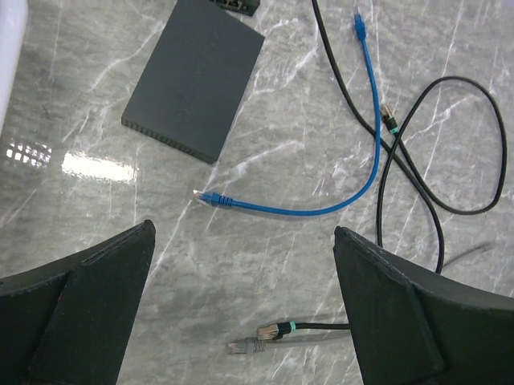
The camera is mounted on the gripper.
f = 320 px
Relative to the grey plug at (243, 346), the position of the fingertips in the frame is higher.
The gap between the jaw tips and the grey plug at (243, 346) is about 24 centimeters.
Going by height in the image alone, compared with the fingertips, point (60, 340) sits lower.
